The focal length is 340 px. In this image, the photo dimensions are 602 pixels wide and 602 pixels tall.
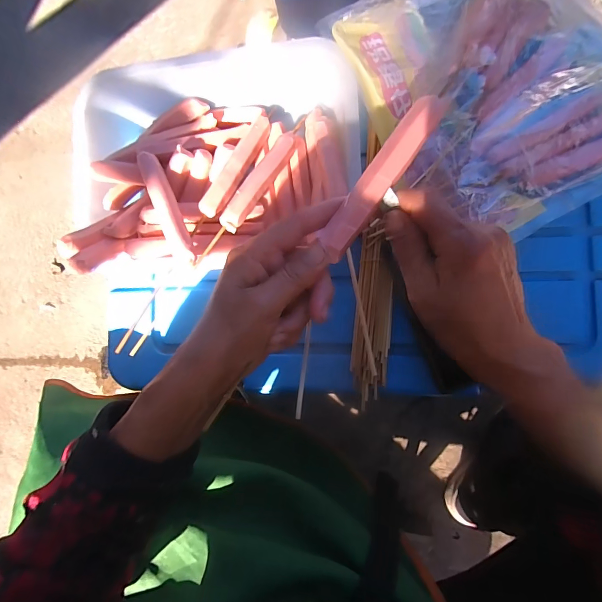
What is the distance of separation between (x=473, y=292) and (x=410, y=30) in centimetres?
29.5

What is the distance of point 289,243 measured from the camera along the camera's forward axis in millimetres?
226

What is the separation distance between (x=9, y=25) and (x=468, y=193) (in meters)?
1.418

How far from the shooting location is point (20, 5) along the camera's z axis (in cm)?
101.1

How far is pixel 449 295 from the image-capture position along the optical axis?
0.676 ft

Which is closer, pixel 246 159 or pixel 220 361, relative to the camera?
pixel 220 361

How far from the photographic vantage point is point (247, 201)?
1.086 feet

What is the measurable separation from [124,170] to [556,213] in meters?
0.420

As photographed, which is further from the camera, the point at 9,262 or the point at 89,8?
the point at 89,8

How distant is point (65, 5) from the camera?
101.1 cm

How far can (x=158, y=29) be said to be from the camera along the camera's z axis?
0.905 metres

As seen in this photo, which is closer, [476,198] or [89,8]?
[476,198]

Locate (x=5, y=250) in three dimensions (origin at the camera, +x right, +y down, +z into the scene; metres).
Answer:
(-0.729, -0.125, 0.850)

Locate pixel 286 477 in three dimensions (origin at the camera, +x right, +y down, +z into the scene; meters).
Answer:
(-0.014, 0.177, 0.345)

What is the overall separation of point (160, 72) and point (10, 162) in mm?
816

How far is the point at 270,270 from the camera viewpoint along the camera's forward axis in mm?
226

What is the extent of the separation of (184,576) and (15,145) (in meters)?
1.054

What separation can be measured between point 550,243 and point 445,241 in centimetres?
23.4

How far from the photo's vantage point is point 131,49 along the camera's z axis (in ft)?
2.959

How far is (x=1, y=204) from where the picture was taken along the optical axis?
0.866m

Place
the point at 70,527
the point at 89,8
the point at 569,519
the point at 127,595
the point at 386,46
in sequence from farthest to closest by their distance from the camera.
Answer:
the point at 89,8, the point at 386,46, the point at 127,595, the point at 569,519, the point at 70,527

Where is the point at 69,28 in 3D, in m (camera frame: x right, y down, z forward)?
(-0.695, -0.817, 1.036)

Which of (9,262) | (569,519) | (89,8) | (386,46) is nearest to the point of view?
(569,519)
